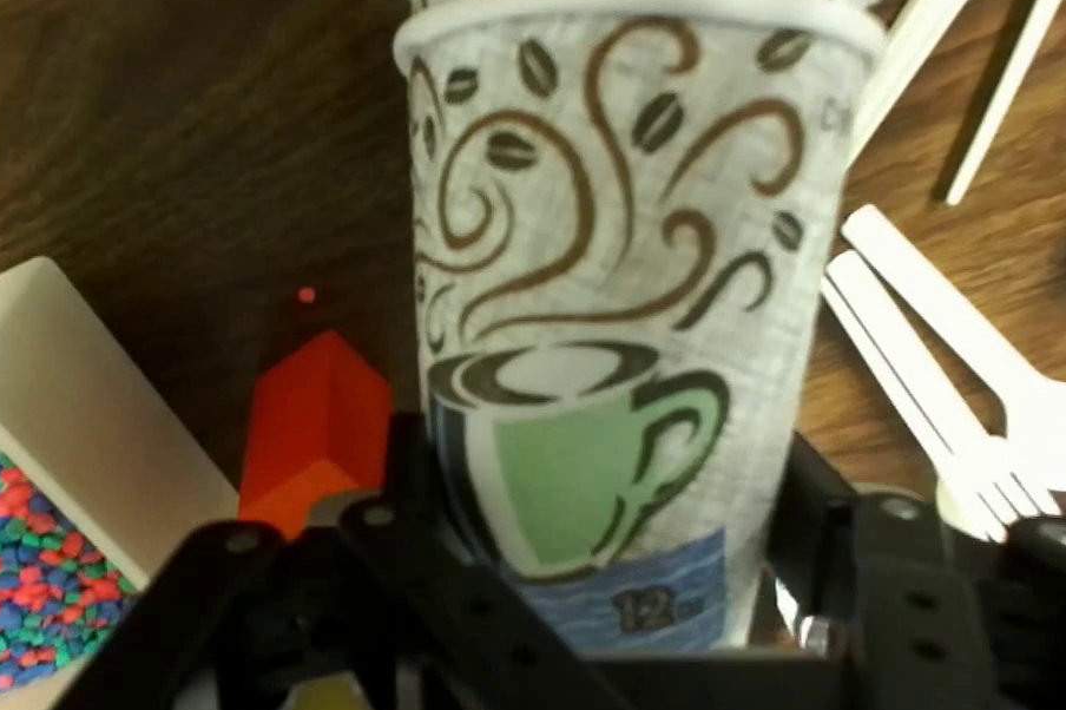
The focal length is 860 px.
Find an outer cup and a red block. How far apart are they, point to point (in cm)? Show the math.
Outer cup: pixel (631, 109), depth ≈ 11.1 cm
Red block: pixel (322, 398), depth ≈ 21.7 cm
Difference across the image ≈ 6.8 cm
Depth difference = 21.7 - 11.1 = 10.6 cm
Distance = √(difference across the image² + depth difference²) = √(6.8² + 10.6²) = 12.6 cm
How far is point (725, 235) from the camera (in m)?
0.12
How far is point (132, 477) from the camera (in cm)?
21.8
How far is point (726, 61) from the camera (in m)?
0.11
